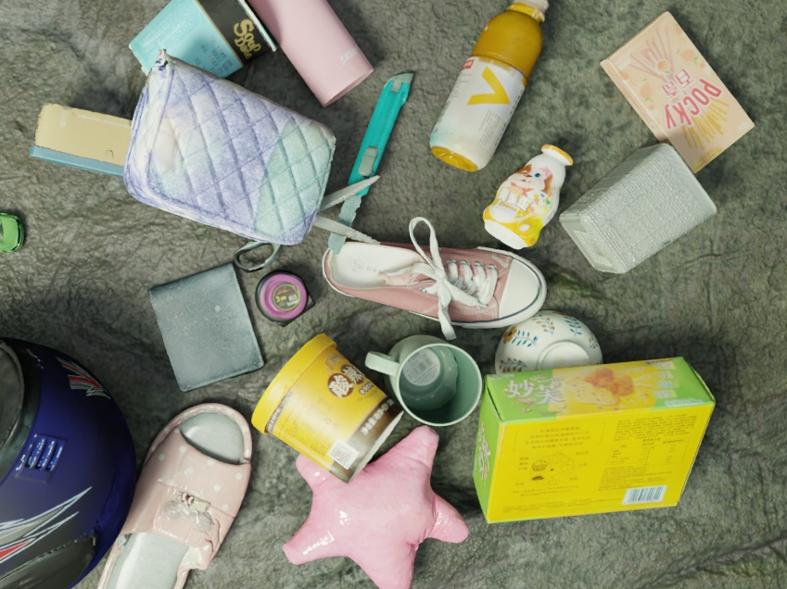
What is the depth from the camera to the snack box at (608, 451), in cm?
86.9
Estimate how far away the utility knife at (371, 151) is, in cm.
89.2
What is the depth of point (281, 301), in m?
0.884
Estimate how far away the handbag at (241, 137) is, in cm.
80.6
